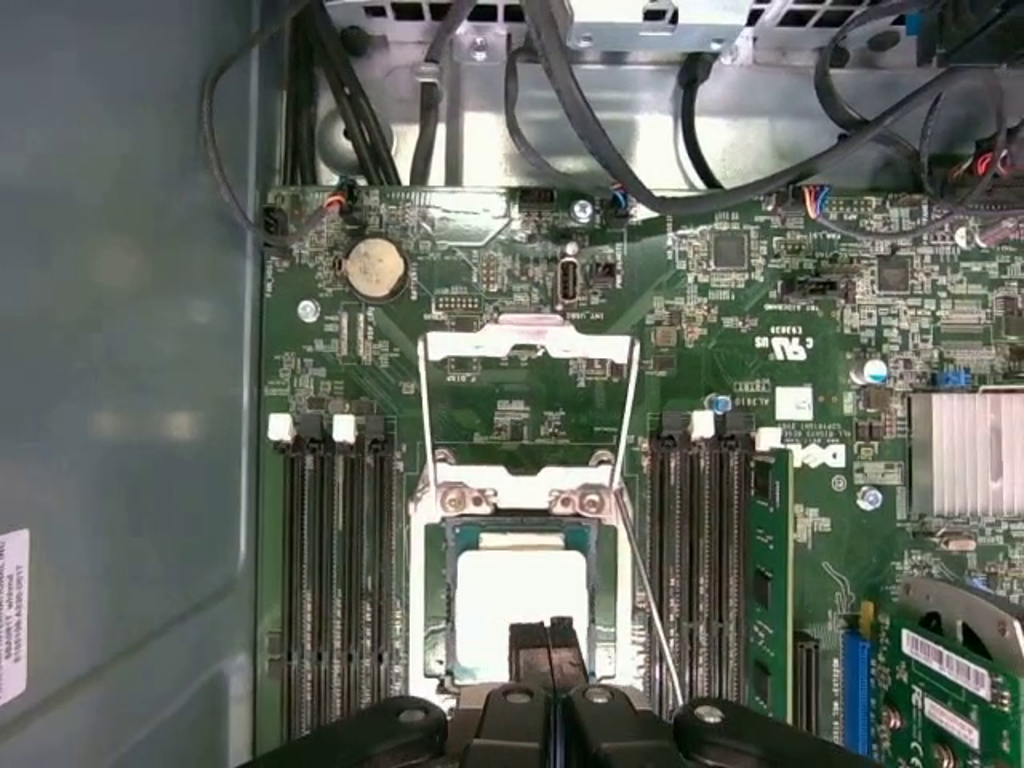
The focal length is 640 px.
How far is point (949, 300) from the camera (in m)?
0.22
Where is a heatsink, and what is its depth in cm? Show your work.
Location: (965, 432)
Endpoints: (967, 394), (967, 517)
Size in the image = 517 − 394 = 123 px
Actual size ≈ 4.1 cm
Distance from the camera = focal length × actual size ÷ size in the image = 640 × 4.1 ÷ 123 = 21.3 cm
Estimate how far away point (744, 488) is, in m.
0.21
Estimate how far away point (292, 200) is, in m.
0.22
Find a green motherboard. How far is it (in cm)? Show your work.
Location: (506, 372)
Endpoints: (262, 468), (923, 475)
Size in the image = √((923 − 262)² + (475 − 468)²) = 661 px
Actual size ≈ 22.6 cm
Distance from the camera = focal length × actual size ÷ size in the image = 640 × 22.6 ÷ 661 = 21.9 cm
